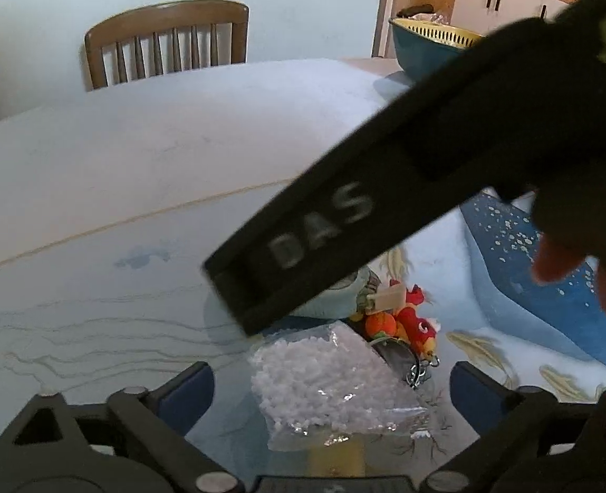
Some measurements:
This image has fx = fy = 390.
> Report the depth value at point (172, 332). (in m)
Depth: 0.193 metres.
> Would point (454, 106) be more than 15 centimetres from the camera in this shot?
no
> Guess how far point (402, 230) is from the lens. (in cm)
6.6 centimetres, roughly.
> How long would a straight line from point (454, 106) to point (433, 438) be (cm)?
The distance is about 15.0 centimetres.
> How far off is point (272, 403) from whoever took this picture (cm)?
13.9 centimetres from the camera.
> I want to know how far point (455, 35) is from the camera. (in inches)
Around 21.2 inches.
